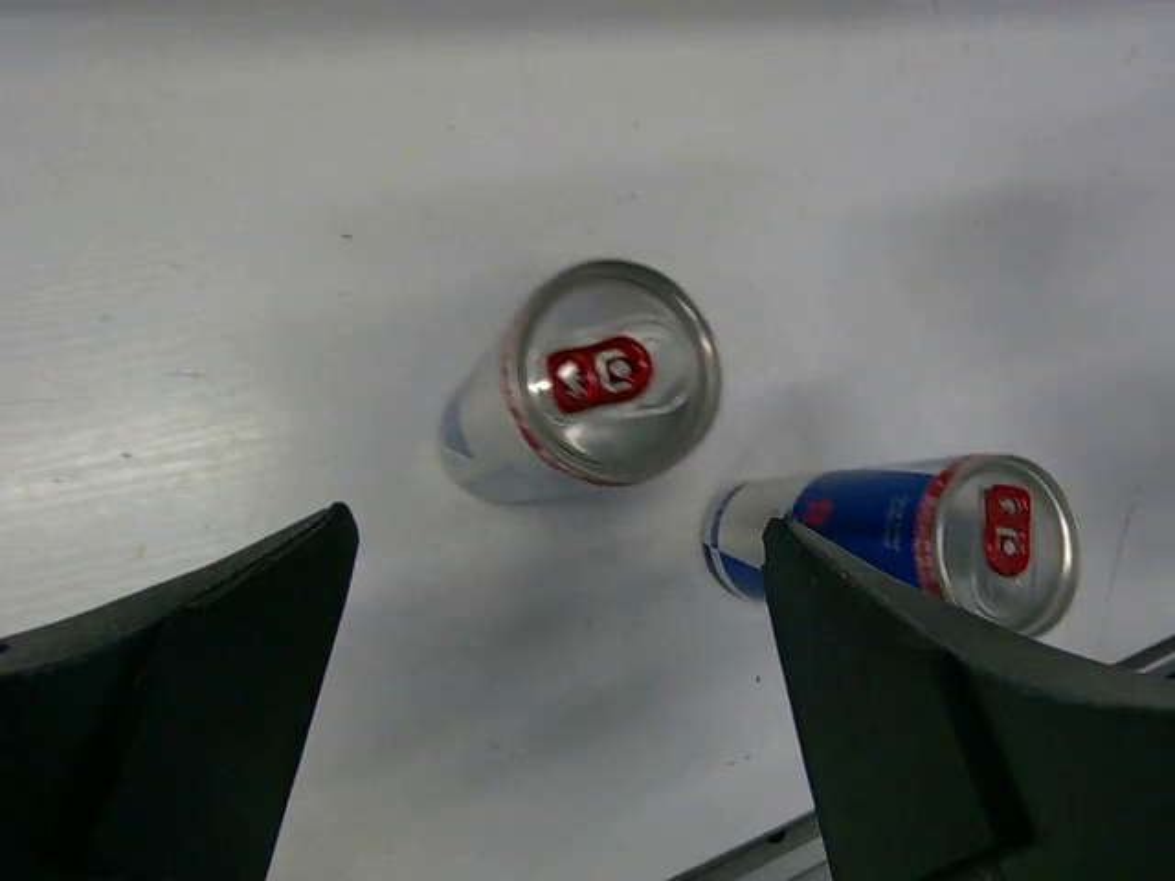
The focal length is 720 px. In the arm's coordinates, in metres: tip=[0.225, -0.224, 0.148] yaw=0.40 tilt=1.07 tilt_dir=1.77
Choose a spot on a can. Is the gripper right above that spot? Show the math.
Can: at (597, 386)
Where the gripper would land: (448, 540)
Error right in the picture ≈ 0.010 m
Error up in the picture ≈ 0.032 m
Picture right, in the arm's axes = (cos(yaw), sin(yaw)) = (cos(0.40), sin(0.40)) = (0.921, 0.389)
Picture up, in the arm's axes = (-sin(yaw), cos(yaw)) = (-0.389, 0.921)
Move = error right × picture right + error up × picture up = 0.010 × (0.921, 0.389) + 0.032 × (-0.389, 0.921) = (-0.003, 0.033) m
Target = tip + move = (0.225, -0.224) + (-0.003, 0.033) = (0.222, -0.191) m
Distance to move = √((-0.003)² + 0.033²) = 0.033 m
Lined up (within 0.02 m)? 0.033 ≥ 0.02, so no
